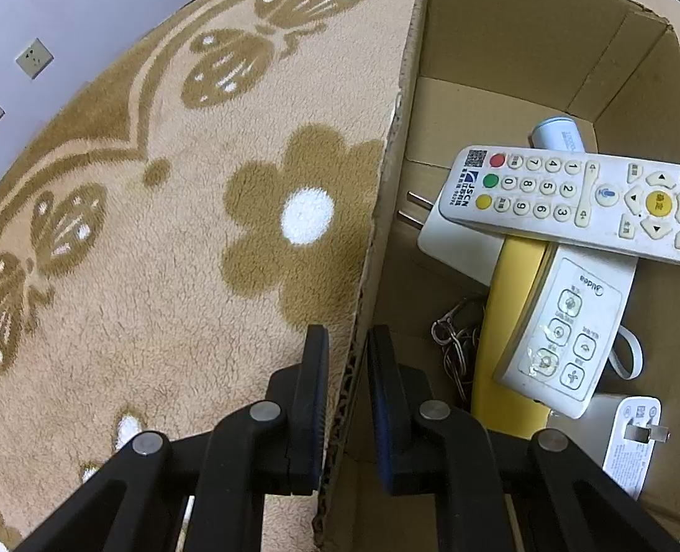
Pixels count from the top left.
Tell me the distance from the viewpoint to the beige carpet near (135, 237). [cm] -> 22.8
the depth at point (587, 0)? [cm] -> 12.6
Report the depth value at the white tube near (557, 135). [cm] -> 18.1
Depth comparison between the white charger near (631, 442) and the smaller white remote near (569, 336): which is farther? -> smaller white remote
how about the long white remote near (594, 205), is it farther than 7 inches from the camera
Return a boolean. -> False
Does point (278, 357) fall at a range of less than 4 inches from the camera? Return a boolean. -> False
